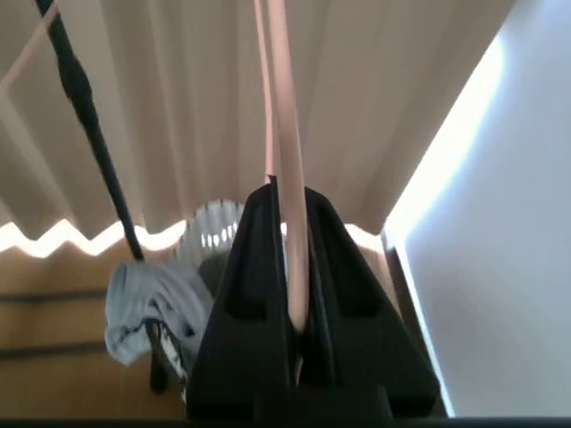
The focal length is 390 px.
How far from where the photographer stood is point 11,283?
39.40 inches

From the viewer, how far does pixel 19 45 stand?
663 millimetres

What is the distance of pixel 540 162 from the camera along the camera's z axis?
0.702m

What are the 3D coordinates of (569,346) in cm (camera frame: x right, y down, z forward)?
(47.8, 22.4, 67.7)

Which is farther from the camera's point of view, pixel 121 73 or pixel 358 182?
pixel 358 182

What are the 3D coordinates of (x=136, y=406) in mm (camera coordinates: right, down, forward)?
(-365, 471, 909)

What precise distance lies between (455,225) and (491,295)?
181 mm

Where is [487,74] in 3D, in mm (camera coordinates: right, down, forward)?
(404, -281, 797)

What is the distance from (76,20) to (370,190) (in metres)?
0.851

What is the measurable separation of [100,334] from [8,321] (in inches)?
9.59

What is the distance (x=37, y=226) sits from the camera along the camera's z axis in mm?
1067

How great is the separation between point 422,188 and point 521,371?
472 millimetres

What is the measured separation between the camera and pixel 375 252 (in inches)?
49.20

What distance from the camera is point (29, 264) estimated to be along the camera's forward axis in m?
1.036

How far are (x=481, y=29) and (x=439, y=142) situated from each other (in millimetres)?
274

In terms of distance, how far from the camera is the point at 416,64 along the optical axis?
0.845m

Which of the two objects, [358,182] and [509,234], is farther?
[358,182]

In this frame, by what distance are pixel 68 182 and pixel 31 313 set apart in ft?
1.194

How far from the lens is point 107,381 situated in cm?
92.5

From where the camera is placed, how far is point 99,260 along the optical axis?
1.074 metres

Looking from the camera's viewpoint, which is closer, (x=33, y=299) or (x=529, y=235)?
(x=529, y=235)
